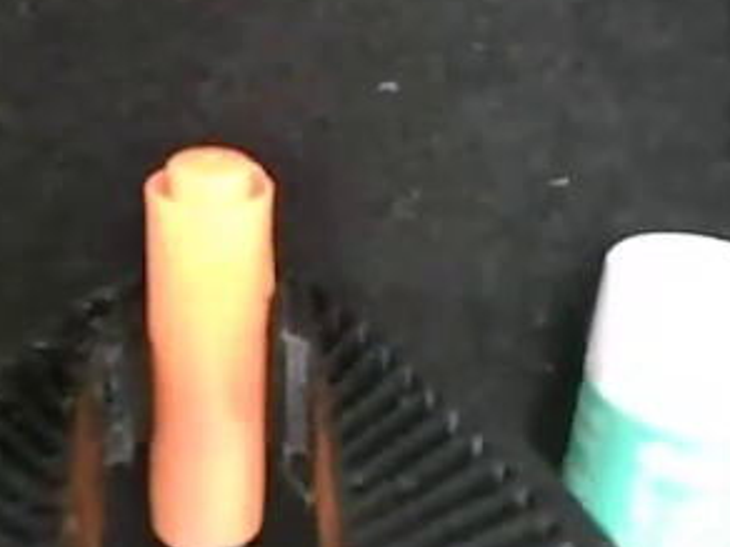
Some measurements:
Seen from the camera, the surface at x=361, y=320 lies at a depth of 4.7 inches.
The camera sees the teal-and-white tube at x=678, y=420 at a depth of 4.7 inches.
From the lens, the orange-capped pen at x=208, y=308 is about 4.5 inches away.
